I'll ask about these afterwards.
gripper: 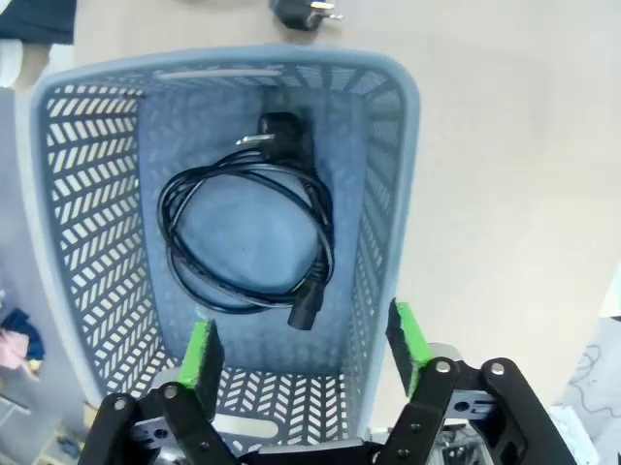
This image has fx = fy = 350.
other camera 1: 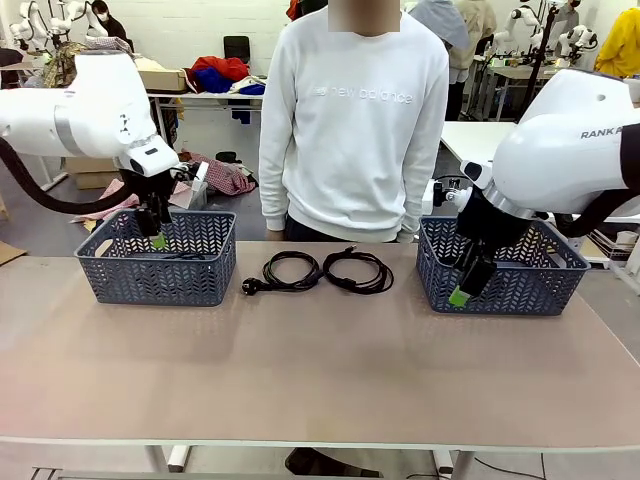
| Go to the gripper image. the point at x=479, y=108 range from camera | 25.7 centimetres |
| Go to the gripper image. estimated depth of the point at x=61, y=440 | 197.6 centimetres |
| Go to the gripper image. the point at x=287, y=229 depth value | 30.8 centimetres |
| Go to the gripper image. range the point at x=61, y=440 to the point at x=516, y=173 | 327.1 centimetres |
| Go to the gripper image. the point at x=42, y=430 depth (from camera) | 208.9 centimetres |
